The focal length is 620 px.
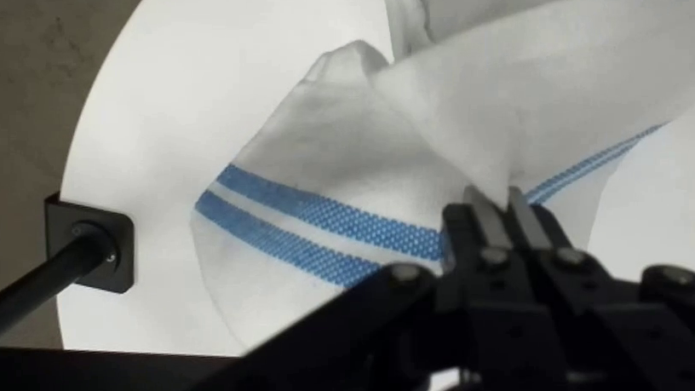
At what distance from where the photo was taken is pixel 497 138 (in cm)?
17.3

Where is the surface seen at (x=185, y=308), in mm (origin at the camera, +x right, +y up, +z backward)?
(-151, -106, -601)

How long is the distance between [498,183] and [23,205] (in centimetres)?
177.3

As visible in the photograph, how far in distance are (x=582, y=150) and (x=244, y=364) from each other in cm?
12.1

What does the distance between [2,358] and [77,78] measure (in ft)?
4.193

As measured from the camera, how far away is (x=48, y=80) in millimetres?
1546

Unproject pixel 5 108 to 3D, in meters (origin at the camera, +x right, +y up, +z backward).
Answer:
(-0.858, 0.220, -1.606)

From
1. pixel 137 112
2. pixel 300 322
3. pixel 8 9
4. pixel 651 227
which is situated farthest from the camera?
pixel 8 9

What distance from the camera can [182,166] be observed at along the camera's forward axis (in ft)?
1.810

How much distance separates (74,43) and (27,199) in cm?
46.0

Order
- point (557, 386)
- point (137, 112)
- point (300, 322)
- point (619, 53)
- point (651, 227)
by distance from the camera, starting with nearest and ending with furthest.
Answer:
point (557, 386)
point (300, 322)
point (619, 53)
point (651, 227)
point (137, 112)

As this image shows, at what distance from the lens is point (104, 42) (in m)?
1.470

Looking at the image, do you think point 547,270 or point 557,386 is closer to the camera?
point 557,386

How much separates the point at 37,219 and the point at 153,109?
1336 millimetres

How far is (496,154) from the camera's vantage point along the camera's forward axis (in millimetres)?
171

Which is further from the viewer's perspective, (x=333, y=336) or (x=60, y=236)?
(x=60, y=236)

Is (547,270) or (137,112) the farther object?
(137,112)

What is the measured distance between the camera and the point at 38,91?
1564mm

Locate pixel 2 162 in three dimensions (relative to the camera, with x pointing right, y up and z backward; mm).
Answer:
(-895, 88, -1667)

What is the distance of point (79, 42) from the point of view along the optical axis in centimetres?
148.8

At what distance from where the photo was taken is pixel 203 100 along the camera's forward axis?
525 millimetres

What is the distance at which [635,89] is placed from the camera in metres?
0.176

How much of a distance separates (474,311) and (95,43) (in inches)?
60.97
